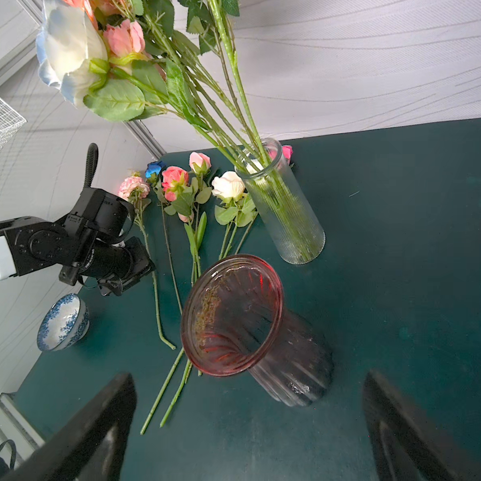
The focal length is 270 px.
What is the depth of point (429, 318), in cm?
35.4
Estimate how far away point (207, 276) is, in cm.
26.5
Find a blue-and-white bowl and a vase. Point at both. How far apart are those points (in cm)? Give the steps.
Blue-and-white bowl: at (63, 329), depth ≈ 62.2 cm
Vase: at (284, 209), depth ≈ 40.9 cm
Offset across the image ≈ 53.7 cm
Depth offset = 62.2 − 40.9 = 21.3 cm
Distance = √(offset across the image² + depth offset²) = √(53.7² + 21.3²) = 57.8 cm
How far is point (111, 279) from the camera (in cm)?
46.4
